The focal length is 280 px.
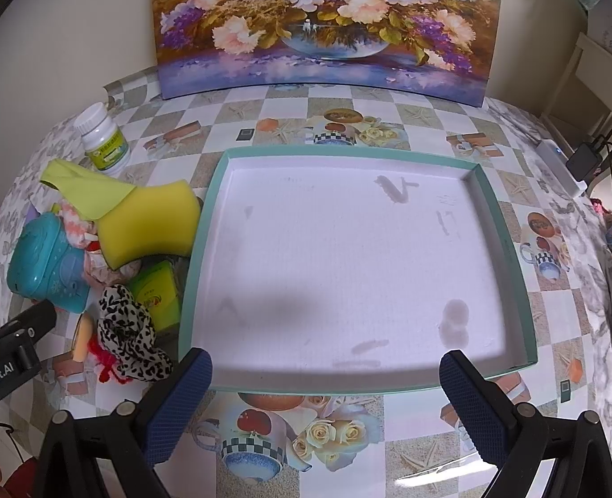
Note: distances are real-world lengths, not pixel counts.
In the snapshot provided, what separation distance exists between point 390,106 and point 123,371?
46.3 cm

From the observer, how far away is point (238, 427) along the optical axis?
17.4cm

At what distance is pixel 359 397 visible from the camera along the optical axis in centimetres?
18.6

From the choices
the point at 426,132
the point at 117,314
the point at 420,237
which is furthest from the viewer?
the point at 426,132

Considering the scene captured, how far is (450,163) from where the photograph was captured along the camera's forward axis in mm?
278

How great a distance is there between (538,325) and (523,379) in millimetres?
63

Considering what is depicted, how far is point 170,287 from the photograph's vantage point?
21.1 cm

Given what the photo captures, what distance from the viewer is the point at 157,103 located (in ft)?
1.35

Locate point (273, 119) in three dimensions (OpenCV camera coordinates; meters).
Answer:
(-0.047, -0.181, 0.350)

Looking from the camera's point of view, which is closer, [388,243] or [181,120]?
[388,243]

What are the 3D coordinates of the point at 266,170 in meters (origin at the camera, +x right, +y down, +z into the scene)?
(-0.045, -0.087, 0.295)

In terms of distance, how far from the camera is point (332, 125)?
340 millimetres

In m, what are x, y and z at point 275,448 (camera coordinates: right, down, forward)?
(-0.026, 0.149, 0.167)

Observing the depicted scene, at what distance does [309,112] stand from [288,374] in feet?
1.09

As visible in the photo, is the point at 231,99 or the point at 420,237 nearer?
the point at 420,237

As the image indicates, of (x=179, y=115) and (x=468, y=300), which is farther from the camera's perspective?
(x=179, y=115)

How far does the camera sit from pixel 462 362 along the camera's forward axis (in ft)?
0.26

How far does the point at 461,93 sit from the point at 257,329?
50.2 cm

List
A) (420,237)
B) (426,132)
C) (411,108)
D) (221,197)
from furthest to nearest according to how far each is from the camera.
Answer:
1. (411,108)
2. (426,132)
3. (221,197)
4. (420,237)

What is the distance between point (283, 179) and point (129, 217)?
162 mm

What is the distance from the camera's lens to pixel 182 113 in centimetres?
38.0

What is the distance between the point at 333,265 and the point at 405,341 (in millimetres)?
89

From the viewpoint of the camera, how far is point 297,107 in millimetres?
363
